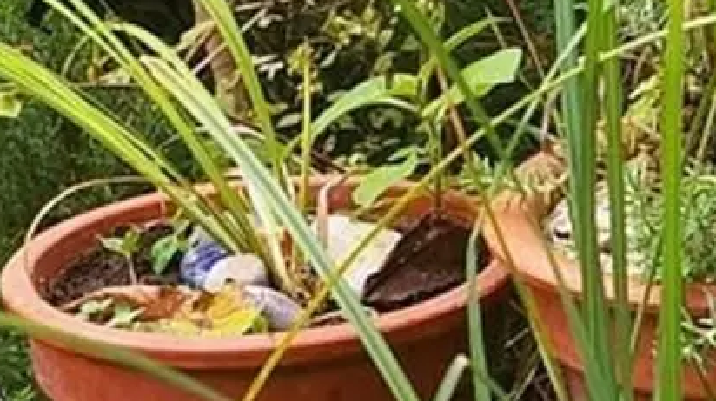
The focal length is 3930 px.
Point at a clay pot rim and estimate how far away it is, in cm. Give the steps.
Position in the image: (218, 349)
Opposite edges: (4, 295), (496, 295)
Apparent span = 496 - 4 = 492 px
Real span ≈ 31.4 cm
Depth = focal length · real span / apparent span = 3930 · 31.4 / 492 = 250.8 cm
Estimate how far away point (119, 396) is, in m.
2.50
